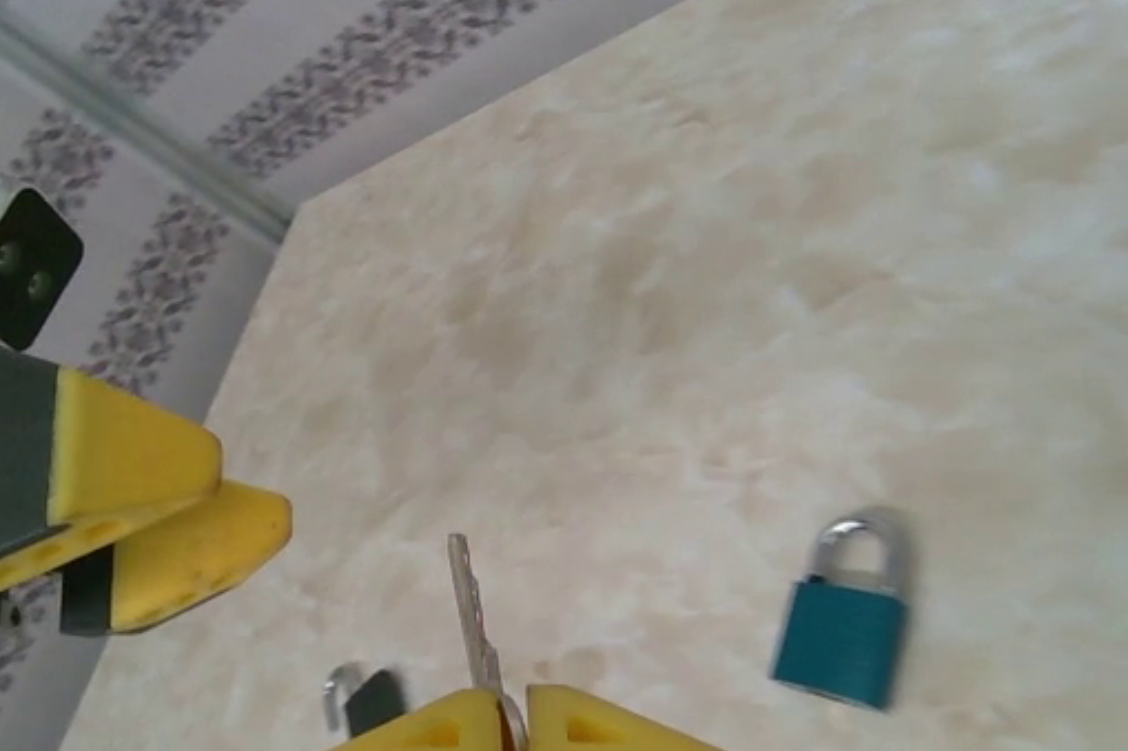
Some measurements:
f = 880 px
Cropping away the half of the image with the padlock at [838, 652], which half would be kept, left or right?
Answer:
Left
Which half of the photo should I crop off to keep the marble, right or left?
Answer:
Left
Moving the padlock away from the photo's centre by pushing: which side is the pusher on, right or left?
Answer:
Left
Reading the image line by line, starting at the top like a page of text, which of the marble or the padlock comes later?
Answer:
The padlock
